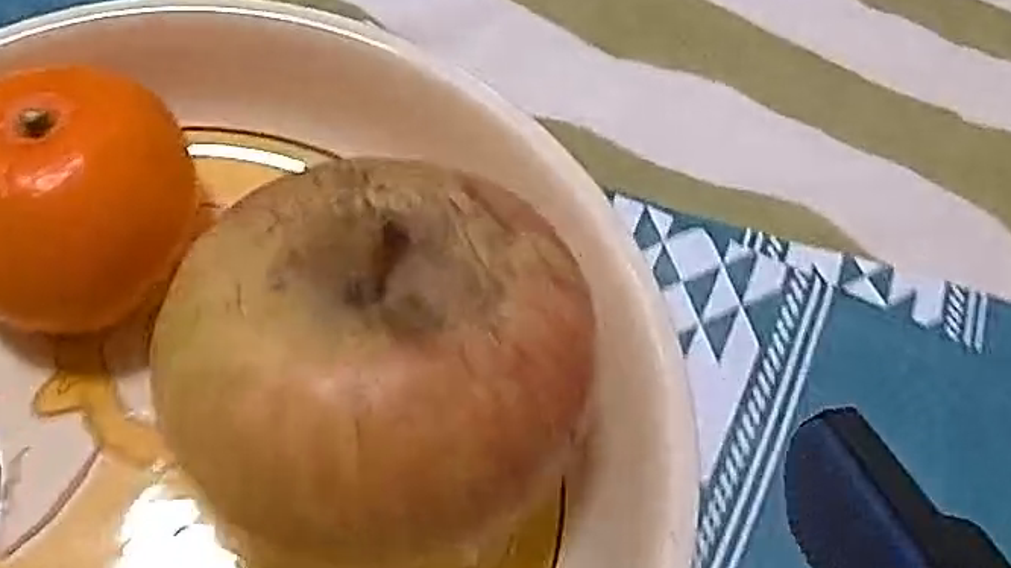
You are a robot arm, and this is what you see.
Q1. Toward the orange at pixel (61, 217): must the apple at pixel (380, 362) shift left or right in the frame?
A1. left

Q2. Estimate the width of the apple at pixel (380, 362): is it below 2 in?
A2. Nope.

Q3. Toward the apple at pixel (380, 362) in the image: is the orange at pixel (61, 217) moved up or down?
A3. down

